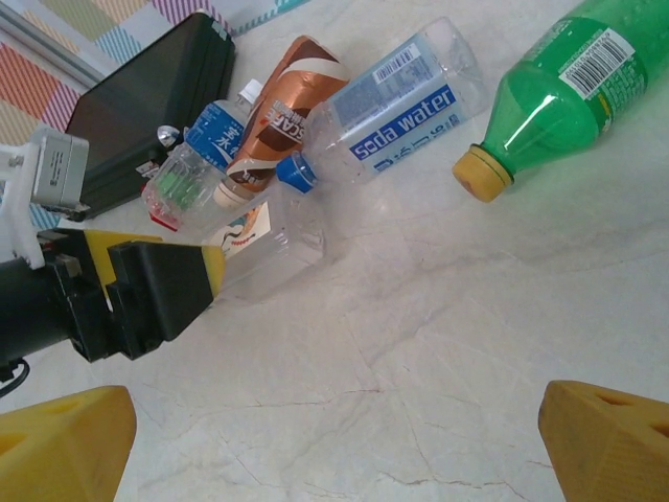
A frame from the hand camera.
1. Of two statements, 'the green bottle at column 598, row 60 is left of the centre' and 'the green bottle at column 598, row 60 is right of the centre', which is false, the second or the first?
The first.
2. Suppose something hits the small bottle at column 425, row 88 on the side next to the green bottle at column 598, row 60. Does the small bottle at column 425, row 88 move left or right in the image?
Left.
